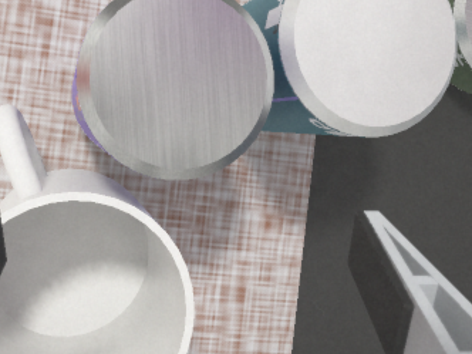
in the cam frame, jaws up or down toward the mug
down

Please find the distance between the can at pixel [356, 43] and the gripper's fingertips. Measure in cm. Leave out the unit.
12.4

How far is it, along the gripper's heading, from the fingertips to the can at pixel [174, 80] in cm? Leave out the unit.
7.5

